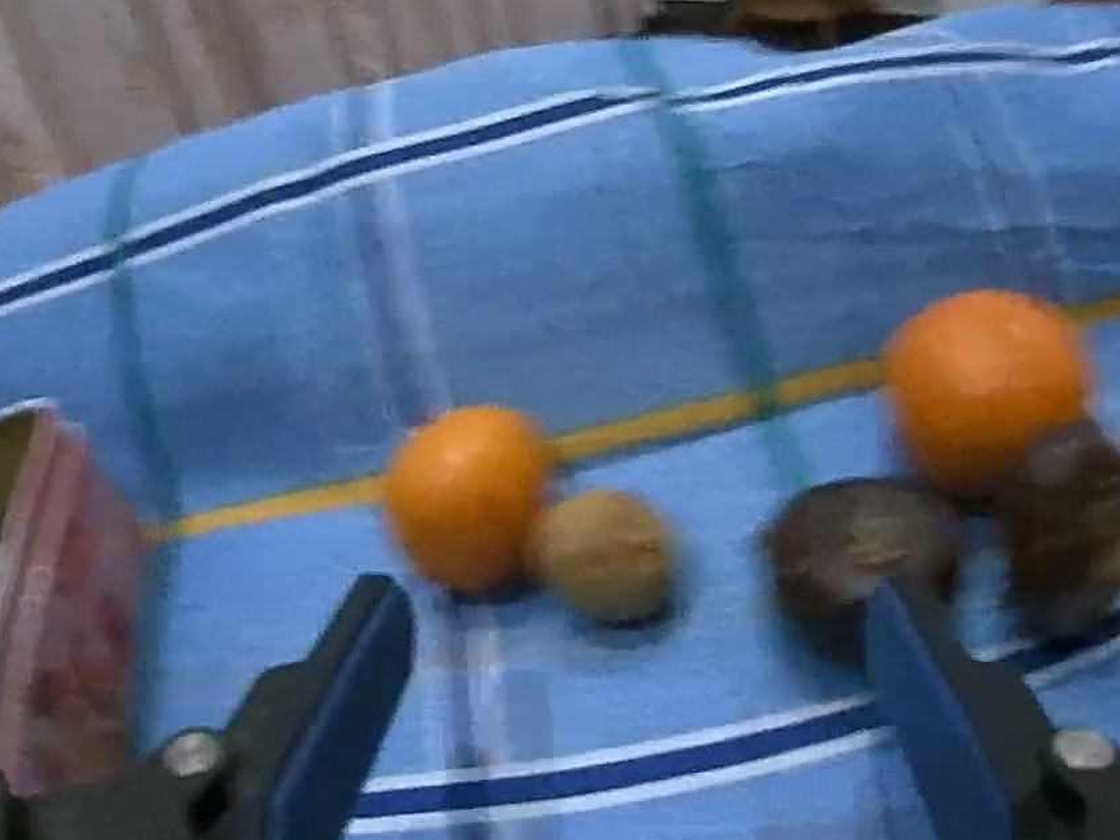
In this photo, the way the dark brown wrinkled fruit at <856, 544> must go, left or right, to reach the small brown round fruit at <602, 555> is left.
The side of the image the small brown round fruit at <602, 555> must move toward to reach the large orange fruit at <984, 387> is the right.
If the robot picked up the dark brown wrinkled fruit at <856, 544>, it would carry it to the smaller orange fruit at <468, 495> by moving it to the left in the frame.
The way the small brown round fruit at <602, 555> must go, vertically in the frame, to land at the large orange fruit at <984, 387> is up.
